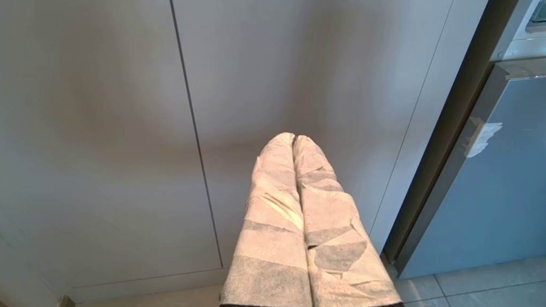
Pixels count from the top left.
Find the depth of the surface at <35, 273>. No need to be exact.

Close to 81 cm.

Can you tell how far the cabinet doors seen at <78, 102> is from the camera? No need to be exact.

The depth is 55 cm.

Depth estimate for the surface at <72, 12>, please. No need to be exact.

About 46 cm.

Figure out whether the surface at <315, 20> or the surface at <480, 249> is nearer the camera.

The surface at <315, 20>.

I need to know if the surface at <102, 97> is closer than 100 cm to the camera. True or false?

true

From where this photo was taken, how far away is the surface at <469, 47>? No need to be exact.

The camera is 67 cm from the surface at <469, 47>.

